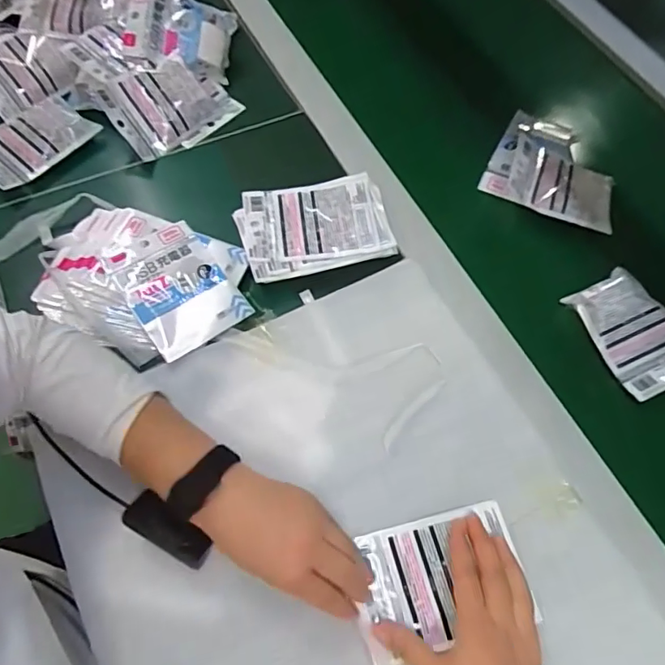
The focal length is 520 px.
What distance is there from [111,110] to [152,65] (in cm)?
7.9

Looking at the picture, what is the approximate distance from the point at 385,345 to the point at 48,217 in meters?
0.385

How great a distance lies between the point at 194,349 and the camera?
0.494m

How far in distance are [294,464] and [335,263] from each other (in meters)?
0.209

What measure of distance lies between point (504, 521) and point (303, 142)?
0.498 metres

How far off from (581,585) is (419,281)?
30.5 centimetres

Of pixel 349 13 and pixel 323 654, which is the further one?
pixel 349 13

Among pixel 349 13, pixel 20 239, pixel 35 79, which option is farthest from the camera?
pixel 349 13

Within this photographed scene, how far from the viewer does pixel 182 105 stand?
615 mm

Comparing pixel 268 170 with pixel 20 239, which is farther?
pixel 268 170

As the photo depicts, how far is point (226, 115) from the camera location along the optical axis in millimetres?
659

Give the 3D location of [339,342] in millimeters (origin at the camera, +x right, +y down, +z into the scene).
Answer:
(7, 10, 504)

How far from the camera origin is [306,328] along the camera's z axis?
51.1 cm

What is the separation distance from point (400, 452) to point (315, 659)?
0.176 meters

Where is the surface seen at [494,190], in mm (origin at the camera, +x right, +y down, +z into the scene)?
(196, -171, 638)

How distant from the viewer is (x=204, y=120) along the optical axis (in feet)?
2.091

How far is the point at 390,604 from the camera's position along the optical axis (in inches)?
15.78

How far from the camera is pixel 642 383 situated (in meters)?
0.513

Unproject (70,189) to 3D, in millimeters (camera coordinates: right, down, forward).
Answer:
(-298, -162, 593)

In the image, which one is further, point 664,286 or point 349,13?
point 349,13

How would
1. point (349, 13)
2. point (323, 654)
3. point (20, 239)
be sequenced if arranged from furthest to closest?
point (349, 13), point (20, 239), point (323, 654)

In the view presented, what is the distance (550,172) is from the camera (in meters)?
0.630

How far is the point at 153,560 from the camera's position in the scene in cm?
41.6
